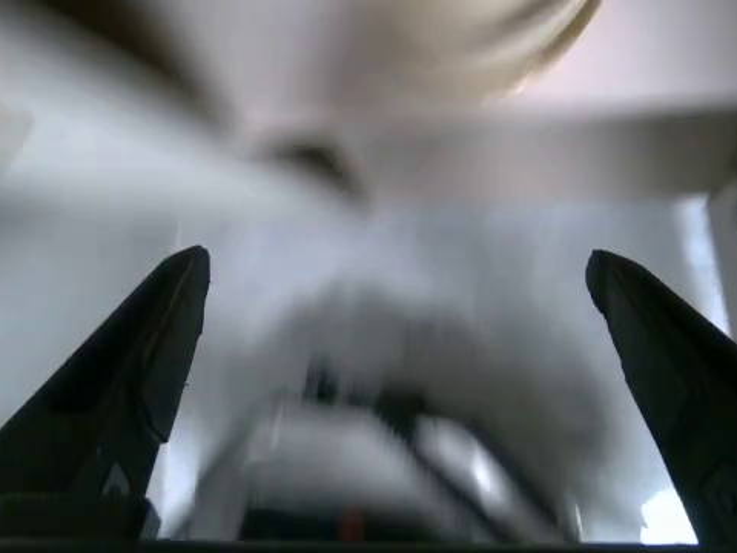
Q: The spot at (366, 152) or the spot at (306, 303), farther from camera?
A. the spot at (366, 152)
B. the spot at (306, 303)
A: B.
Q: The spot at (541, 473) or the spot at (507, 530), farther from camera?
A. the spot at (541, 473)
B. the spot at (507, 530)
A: A.
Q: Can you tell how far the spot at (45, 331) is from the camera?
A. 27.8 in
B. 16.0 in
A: A.
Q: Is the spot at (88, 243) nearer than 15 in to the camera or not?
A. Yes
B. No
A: B.
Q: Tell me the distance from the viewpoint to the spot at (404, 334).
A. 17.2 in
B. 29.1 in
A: B.
